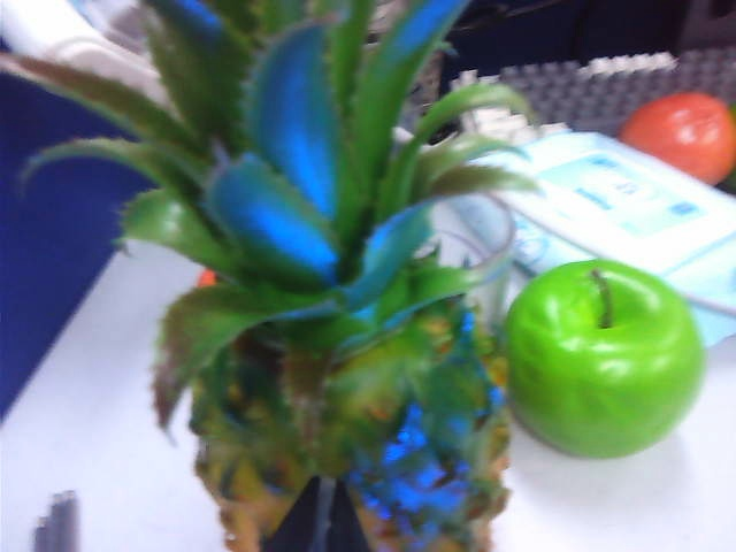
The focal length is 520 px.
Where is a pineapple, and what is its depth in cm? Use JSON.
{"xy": [346, 378], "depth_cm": 12.0}
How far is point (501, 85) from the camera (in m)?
0.487
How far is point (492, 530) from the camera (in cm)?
20.9
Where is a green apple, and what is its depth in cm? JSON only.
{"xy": [603, 357], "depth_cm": 19.8}
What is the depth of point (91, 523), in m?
0.224
